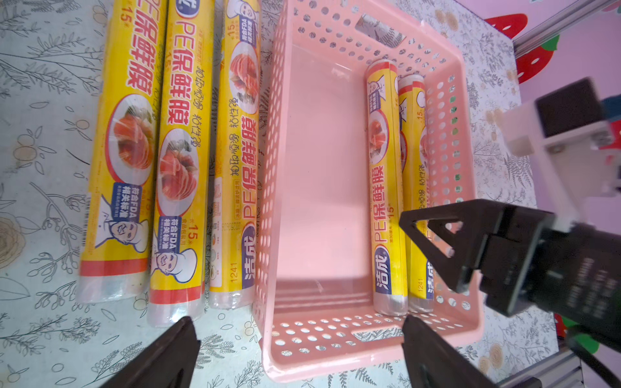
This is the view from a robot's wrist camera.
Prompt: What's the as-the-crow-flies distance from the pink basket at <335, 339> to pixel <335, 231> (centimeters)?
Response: 11.1

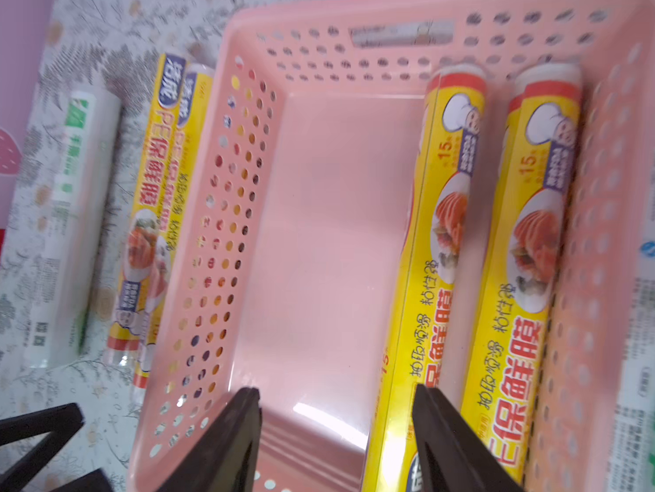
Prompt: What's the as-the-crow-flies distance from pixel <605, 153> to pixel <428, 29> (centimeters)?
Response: 12.1

